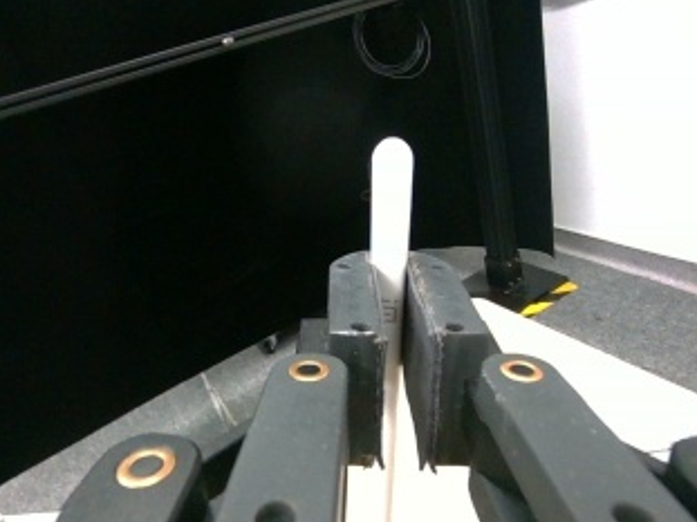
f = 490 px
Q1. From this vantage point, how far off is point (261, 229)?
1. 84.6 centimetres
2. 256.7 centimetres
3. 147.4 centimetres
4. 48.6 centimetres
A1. 3. 147.4 centimetres

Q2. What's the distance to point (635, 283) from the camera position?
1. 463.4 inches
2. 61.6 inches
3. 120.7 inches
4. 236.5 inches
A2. 2. 61.6 inches

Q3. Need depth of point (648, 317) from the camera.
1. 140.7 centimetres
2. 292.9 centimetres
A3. 1. 140.7 centimetres

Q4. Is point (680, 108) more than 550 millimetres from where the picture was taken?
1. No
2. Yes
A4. 2. Yes

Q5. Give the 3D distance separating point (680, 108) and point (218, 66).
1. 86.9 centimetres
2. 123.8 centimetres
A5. 2. 123.8 centimetres

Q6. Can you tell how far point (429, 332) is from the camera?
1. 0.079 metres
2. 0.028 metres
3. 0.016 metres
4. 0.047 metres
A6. 1. 0.079 metres

